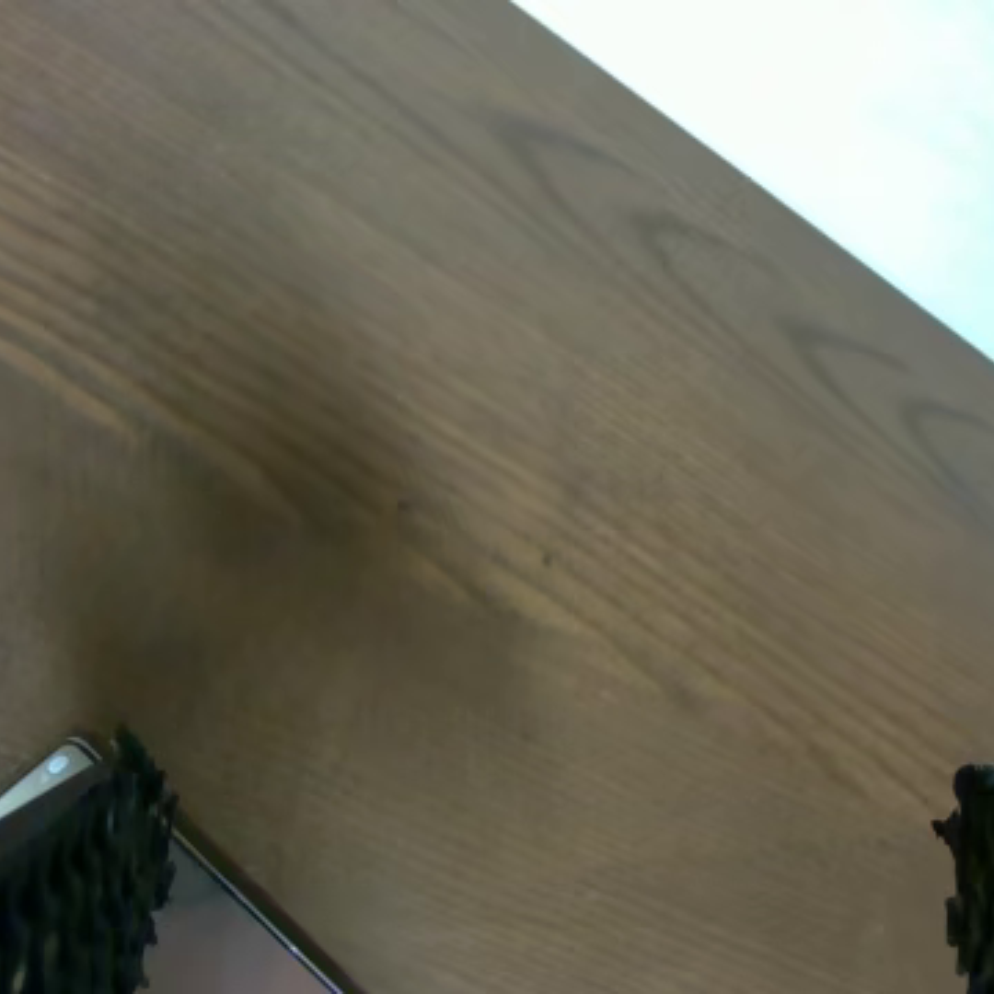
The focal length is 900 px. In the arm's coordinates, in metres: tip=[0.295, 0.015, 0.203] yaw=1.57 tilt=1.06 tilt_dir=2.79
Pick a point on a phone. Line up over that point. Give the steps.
Phone: pixel (233, 948)
Going straight down, the gripper lands at: (187, 923)
Error right in the image ≈ 0.014 m
Error up in the image ≈ -0.006 m
Image right, in the arm's axes = (cos(yaw), sin(yaw)) = (cos(1.57), sin(1.57)) = (0.001, 1.000)
Image up, in the arm's axes = (-sin(yaw), cos(yaw)) = (-1.000, 0.001)
Move = error right × image right + error up × image up = 0.014 × (0.001, 1.000) + (-0.006) × (-1.000, 0.001) = (0.006, 0.014) m
Target = tip + move = (0.295, 0.015) + (0.006, 0.014) = (0.301, 0.029) m
Length of the move = √(0.006² + 0.014²) = 0.015 m
Lined up before moving (within 0.02 m)? 0.015 < 0.02, so yes
